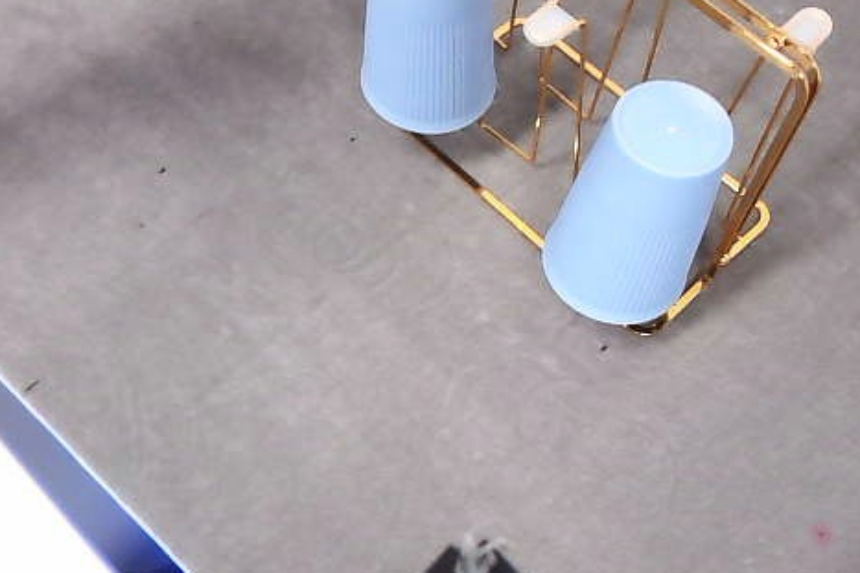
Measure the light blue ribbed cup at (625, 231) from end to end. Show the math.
Actual size ≈ 12.4 cm
Edge pixels: (595, 317), (679, 82)
Size in pixels = √((679 - 595)² + (317 - 82)²) = 250 px
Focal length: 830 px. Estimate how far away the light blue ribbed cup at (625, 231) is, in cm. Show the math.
Distance from the camera = focal length × actual size / size in pixels = 830 × 12.4 / 250 = 41.2 cm
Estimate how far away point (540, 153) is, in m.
0.54
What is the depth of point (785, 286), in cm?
51.4
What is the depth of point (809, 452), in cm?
47.5
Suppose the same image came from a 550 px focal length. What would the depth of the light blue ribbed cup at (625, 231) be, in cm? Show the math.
Distance from the camera = focal length × actual size / size in pixels = 550 × 12.4 / 250 = 27.3 cm
